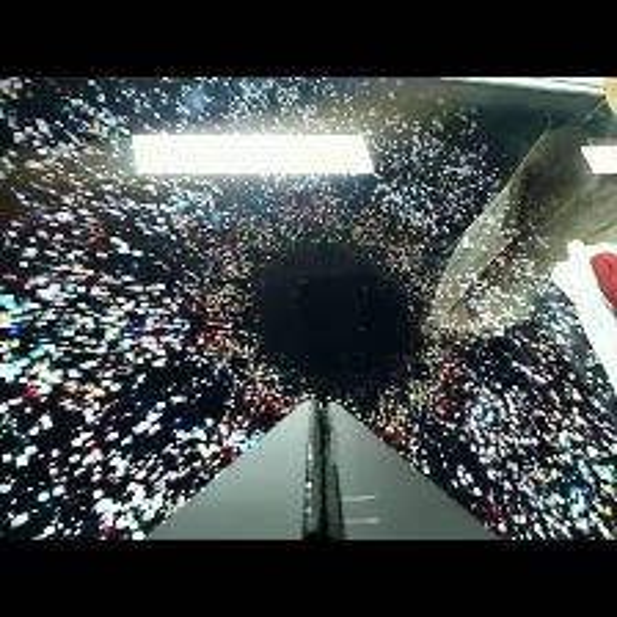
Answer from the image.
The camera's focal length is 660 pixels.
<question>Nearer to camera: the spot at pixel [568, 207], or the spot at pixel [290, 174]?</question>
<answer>spot at pixel [290, 174]</answer>
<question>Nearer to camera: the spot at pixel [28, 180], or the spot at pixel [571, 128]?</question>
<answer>spot at pixel [28, 180]</answer>
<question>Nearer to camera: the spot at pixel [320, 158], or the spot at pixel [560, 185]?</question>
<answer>spot at pixel [320, 158]</answer>
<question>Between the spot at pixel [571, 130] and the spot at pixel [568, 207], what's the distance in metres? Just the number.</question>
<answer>0.195</answer>
